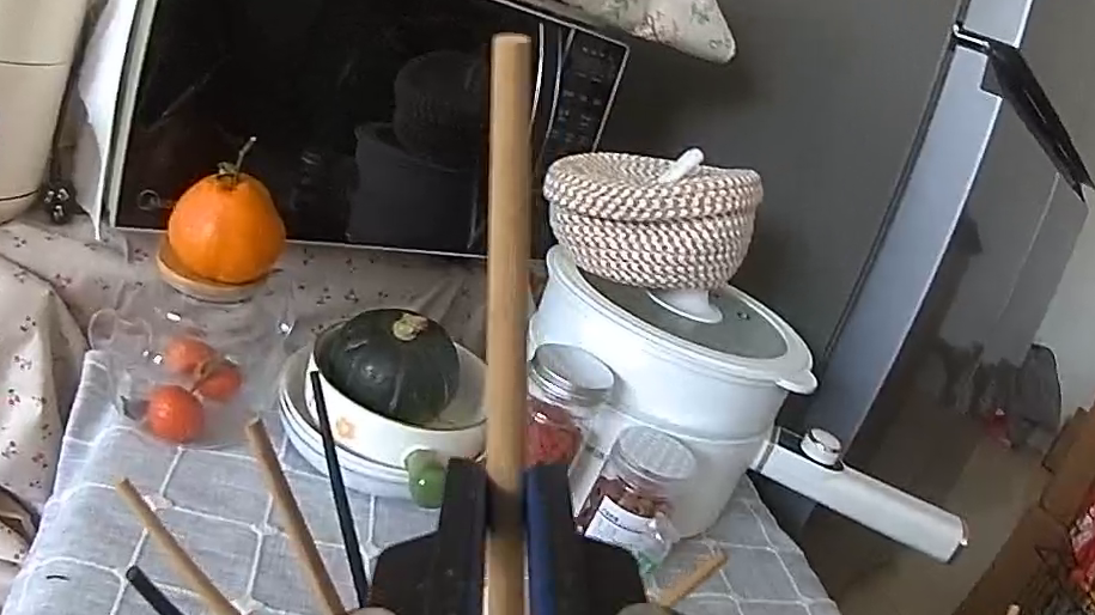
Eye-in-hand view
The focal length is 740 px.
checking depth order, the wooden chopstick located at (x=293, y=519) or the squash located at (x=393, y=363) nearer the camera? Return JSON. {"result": "wooden chopstick"}
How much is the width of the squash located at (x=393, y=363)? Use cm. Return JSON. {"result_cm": 10.5}
